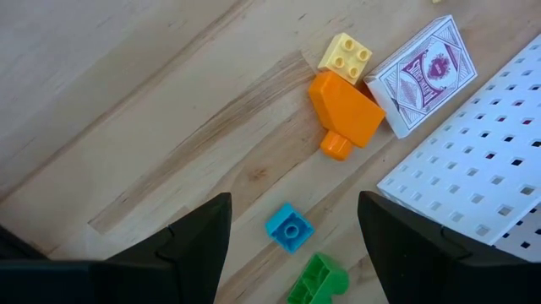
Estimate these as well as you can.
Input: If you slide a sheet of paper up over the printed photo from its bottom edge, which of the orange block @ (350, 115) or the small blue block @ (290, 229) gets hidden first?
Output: the small blue block
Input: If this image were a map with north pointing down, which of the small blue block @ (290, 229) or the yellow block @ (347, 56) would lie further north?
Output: the small blue block
